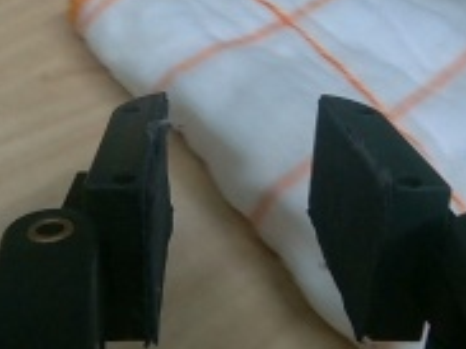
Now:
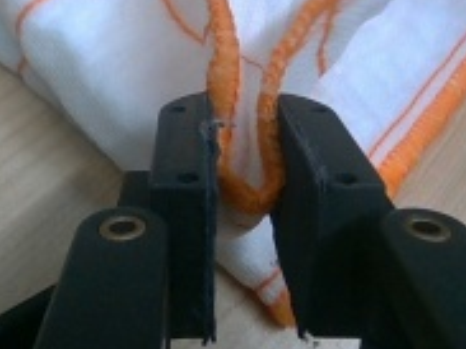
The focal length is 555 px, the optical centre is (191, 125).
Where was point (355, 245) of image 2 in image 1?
on the gripper
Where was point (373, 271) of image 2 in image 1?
on the gripper
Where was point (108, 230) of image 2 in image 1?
on the gripper
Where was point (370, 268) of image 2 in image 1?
on the gripper
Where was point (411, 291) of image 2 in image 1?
on the gripper
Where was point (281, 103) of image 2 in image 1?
on the gripper
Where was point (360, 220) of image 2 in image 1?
on the gripper
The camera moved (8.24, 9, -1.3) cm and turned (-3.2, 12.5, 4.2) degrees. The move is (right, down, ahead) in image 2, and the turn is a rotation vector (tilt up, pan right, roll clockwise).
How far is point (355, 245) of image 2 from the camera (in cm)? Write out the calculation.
In image 1: it moves with the camera, so can't triangulate
Estimated depth ≈ 7.5 cm
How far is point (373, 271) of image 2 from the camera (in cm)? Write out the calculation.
In image 1: it moves with the camera, so can't triangulate
Estimated depth ≈ 7.3 cm
